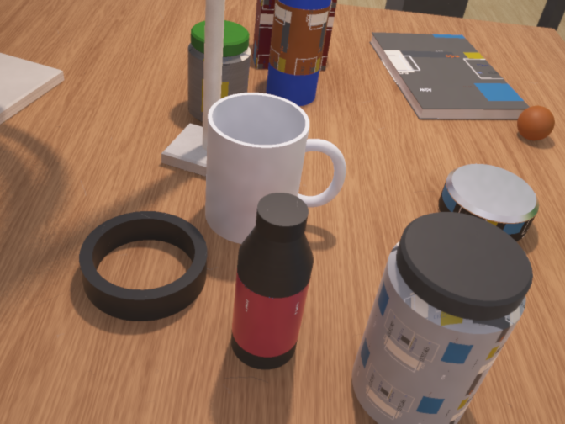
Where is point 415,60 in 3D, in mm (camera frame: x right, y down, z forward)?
(177, -201, 767)

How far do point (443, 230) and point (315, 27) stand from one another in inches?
14.21

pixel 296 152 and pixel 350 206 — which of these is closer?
pixel 296 152

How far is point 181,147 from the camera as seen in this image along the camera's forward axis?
0.560m

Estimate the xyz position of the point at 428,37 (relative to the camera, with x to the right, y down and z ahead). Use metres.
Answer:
(0.210, -0.252, 0.832)

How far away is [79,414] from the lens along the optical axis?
0.359 metres

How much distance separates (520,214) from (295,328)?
0.810 ft

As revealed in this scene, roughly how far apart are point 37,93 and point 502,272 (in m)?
0.519

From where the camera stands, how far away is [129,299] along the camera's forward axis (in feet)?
1.317

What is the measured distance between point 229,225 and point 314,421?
0.177 m

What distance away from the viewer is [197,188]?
54.0 cm

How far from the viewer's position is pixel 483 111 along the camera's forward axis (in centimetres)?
69.2

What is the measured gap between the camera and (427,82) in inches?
28.44

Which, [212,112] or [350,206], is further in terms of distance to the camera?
[350,206]

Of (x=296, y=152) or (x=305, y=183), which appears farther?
(x=305, y=183)

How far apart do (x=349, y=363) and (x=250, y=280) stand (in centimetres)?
11.3

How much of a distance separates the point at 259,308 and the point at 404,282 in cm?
9.6

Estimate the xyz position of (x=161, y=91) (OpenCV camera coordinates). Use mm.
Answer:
(-141, -140, 666)

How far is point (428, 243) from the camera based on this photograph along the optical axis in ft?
1.033

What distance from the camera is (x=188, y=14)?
0.839m

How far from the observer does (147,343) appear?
0.404 metres
